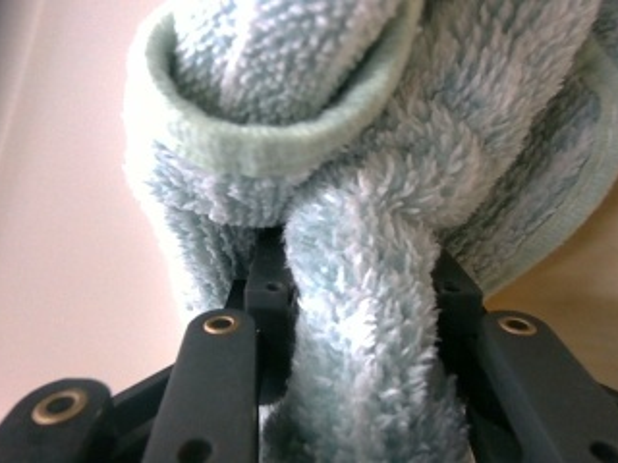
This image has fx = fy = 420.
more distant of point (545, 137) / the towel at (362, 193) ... Point (545, 137).
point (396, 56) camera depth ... 7.0 cm.
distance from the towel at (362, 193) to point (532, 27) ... 4.4 cm.
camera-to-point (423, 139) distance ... 7.3 cm.
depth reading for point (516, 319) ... 7.3 cm.
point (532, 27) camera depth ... 7.6 cm.
